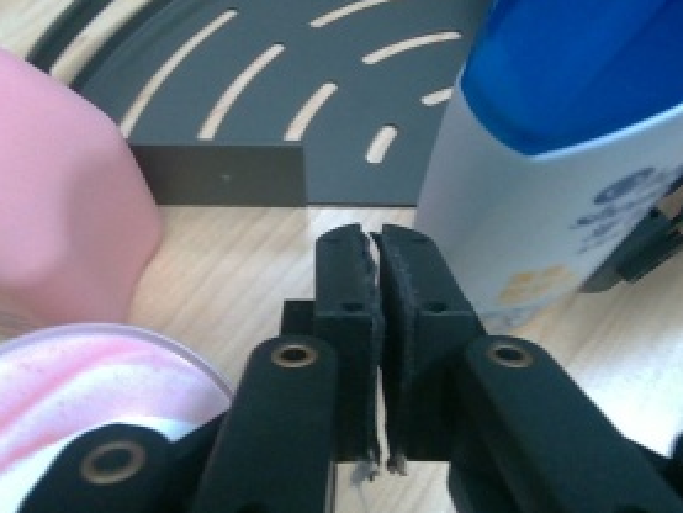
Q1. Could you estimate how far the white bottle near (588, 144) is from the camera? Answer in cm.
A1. 11.0 cm

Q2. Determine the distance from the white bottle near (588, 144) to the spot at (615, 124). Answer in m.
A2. 0.006 m

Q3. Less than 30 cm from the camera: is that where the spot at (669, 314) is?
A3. Yes

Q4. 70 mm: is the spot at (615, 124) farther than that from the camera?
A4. Yes

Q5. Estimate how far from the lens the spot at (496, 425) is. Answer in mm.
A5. 62 mm

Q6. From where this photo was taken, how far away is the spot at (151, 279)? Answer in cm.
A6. 21.6 cm

